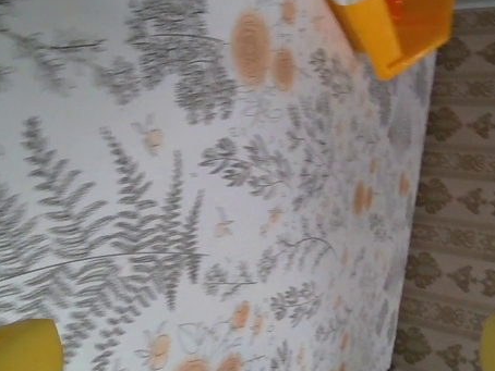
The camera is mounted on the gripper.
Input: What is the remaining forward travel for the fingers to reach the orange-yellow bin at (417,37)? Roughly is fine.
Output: Close to 33 cm.
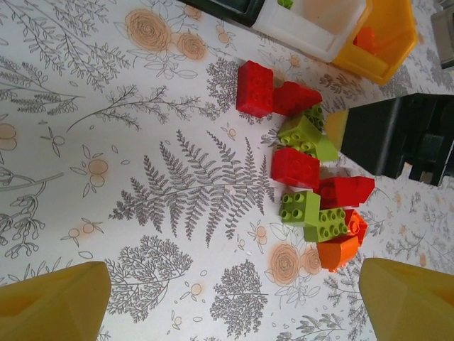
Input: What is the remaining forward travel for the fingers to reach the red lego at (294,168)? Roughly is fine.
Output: Close to 18 cm.
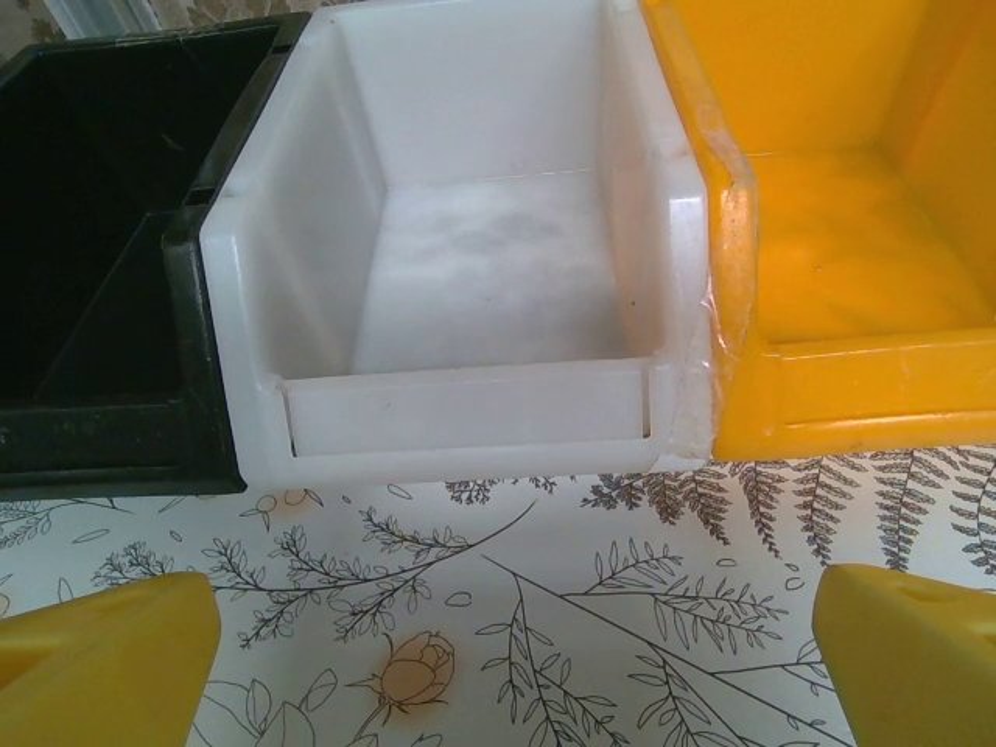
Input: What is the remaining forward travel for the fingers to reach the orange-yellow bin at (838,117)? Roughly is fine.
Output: Close to 21 cm.
